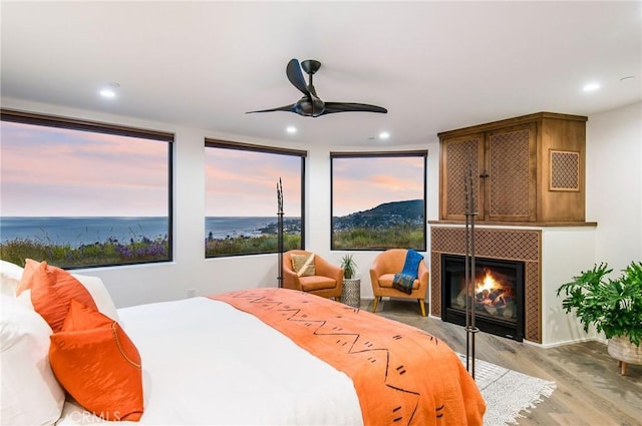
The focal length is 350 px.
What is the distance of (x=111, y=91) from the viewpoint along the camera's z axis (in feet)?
10.4

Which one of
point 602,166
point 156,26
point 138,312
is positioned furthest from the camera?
point 602,166

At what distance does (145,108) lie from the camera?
146 inches

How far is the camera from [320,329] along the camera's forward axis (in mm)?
2043

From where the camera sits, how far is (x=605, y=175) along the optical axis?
12.4ft

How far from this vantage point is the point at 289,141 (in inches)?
212

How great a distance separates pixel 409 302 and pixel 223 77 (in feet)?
14.1

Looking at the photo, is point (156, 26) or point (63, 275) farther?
point (156, 26)

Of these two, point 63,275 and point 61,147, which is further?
point 61,147

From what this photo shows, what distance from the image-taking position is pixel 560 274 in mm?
3771

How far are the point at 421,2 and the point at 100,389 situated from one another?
223cm

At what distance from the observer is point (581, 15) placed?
1.95 m

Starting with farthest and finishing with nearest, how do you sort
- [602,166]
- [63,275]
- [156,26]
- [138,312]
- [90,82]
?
1. [602,166]
2. [90,82]
3. [138,312]
4. [156,26]
5. [63,275]

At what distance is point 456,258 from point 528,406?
7.19 feet

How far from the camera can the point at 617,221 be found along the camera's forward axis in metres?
3.68

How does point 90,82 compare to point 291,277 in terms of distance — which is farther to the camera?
point 291,277

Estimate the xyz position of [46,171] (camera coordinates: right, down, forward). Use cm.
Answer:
(-297, -45, 383)

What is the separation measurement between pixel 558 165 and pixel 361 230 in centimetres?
293

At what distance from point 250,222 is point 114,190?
1.84 m

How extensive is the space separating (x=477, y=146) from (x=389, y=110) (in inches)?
54.2

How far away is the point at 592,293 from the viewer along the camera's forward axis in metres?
3.21

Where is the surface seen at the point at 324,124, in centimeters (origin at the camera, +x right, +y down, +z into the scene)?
(4, -109, 435)

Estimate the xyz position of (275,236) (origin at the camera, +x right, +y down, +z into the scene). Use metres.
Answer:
(-0.71, 0.36, 5.52)
